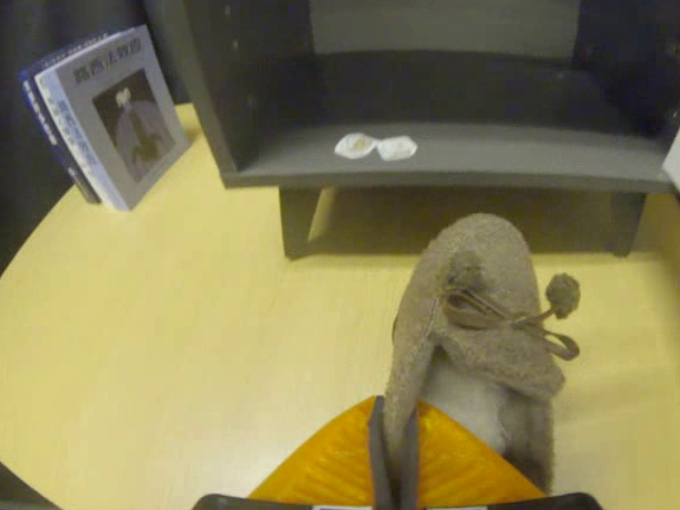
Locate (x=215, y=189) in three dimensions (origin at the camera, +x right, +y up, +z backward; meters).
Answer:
(-0.159, 0.093, -0.469)

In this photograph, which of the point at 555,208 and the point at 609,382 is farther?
the point at 555,208

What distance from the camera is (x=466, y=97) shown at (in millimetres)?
318

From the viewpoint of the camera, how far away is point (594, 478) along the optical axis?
18.7cm

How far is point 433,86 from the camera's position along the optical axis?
0.338 m

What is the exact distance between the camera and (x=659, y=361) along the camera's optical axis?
9.17 inches

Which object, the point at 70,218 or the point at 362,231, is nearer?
the point at 362,231

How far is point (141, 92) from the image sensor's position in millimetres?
436

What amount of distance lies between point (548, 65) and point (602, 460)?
0.493 m

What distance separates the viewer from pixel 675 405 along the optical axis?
20.3 centimetres

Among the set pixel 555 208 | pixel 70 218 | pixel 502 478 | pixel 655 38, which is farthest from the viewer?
pixel 70 218

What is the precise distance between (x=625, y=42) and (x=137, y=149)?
60.8cm

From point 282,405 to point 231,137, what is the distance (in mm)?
226

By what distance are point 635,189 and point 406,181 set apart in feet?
0.593

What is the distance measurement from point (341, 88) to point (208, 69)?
0.174 m

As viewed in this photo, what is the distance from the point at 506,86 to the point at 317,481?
15.73 inches

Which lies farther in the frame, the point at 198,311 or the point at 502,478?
the point at 198,311

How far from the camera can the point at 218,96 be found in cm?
23.0

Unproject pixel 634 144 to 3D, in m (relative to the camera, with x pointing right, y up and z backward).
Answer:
(0.249, 0.112, -0.251)

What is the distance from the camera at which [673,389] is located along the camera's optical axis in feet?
0.696

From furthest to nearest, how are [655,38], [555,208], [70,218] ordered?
1. [70,218]
2. [555,208]
3. [655,38]

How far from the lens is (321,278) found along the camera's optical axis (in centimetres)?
34.8

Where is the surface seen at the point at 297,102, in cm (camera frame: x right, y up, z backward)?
(-4.5, 16.4, -34.0)
